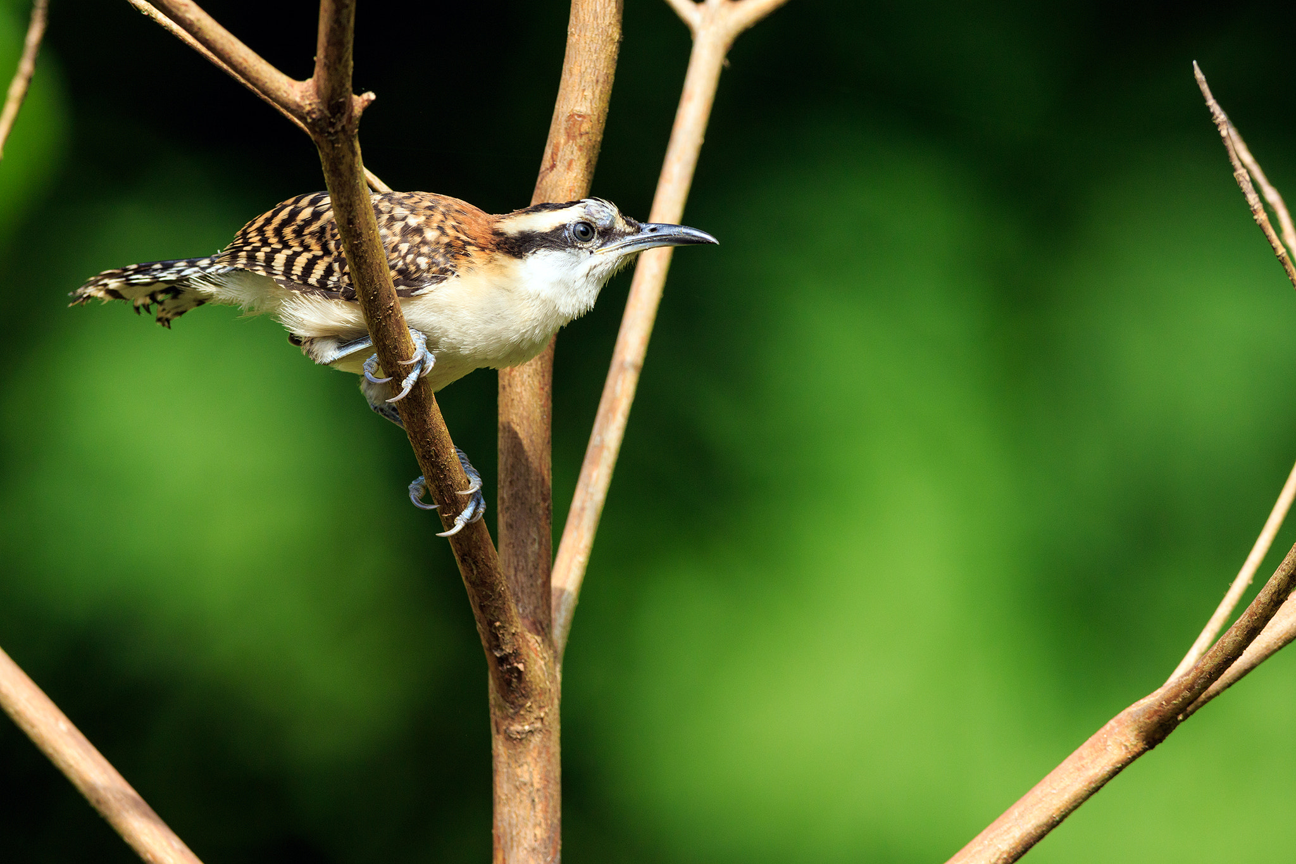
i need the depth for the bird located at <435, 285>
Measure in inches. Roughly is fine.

15 inches

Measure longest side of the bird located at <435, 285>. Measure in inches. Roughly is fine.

7 inches

